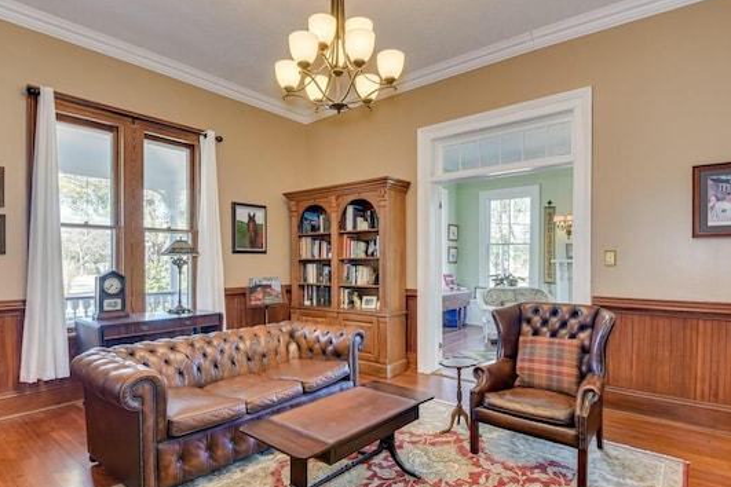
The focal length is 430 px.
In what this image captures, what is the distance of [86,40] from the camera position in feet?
13.4

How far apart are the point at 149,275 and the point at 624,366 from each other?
15.4ft

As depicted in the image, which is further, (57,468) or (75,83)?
(75,83)

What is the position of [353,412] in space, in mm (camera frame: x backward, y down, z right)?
(-2386, 945, -72)

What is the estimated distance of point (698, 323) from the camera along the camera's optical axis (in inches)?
140

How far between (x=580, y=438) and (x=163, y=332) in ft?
11.5

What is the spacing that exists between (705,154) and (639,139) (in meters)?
0.48

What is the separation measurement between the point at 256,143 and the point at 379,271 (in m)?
2.34

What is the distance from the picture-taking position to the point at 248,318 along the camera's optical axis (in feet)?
17.9

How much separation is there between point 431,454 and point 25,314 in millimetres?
3523

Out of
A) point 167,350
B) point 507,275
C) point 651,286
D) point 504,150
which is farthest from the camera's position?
point 507,275

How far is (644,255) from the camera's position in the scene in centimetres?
379

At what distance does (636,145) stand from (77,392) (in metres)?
5.52

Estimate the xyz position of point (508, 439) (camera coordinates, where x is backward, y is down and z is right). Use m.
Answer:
(-3.16, 1.43, 1.04)

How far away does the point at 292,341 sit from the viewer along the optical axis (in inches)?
153

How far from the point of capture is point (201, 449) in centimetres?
247

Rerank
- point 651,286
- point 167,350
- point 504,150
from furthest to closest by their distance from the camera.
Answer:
1. point 504,150
2. point 651,286
3. point 167,350

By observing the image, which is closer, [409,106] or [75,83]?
[75,83]

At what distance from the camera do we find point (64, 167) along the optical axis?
13.1ft

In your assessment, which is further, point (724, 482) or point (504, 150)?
point (504, 150)

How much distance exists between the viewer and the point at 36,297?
3.54 metres

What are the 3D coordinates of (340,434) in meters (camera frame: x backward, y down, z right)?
(-2.09, 0.94, -0.12)

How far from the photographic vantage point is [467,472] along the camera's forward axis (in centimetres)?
265
